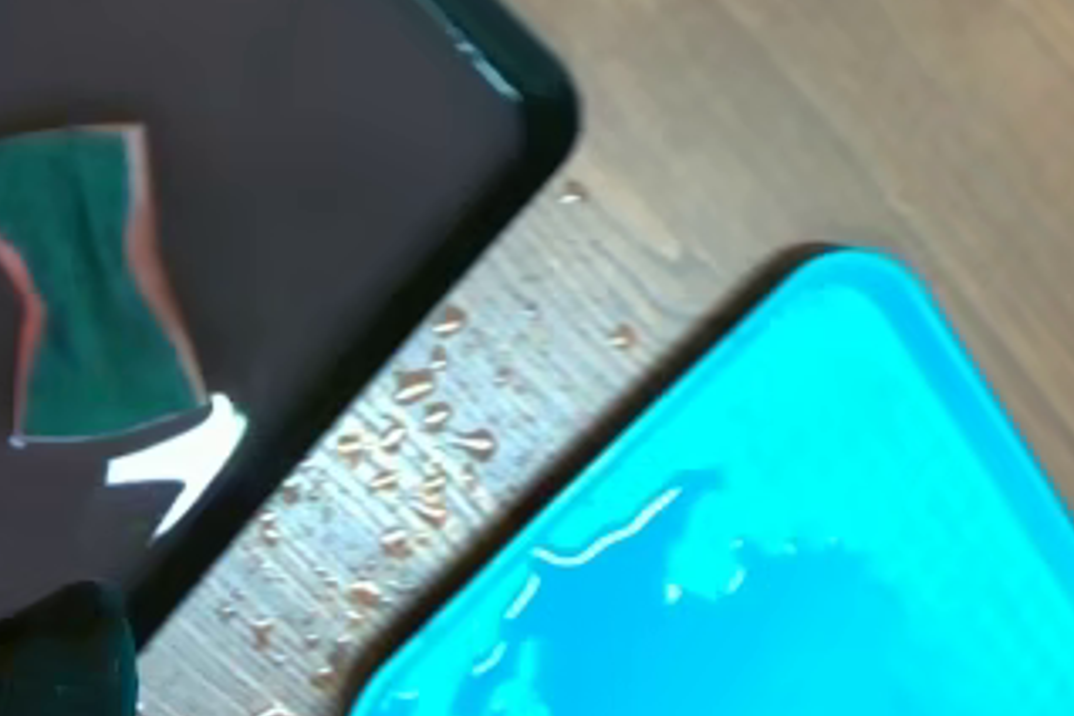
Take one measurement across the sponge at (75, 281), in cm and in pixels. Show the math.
Real span ≈ 8.9 cm
Edges: (41, 134), (111, 433)
Span in the image = sqrt((111 - 41)^2 + (433 - 134)^2) = 307 px
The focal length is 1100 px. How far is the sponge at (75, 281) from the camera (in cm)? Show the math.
Depth = focal length * real span / span in the image = 1100 * 8.9 / 307 = 31.9 cm
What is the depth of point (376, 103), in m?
0.384
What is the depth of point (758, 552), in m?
0.453
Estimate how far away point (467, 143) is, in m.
0.398
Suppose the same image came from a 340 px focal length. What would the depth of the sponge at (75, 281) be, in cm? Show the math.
Depth = focal length * real span / span in the image = 340 * 8.9 / 307 = 9.9 cm
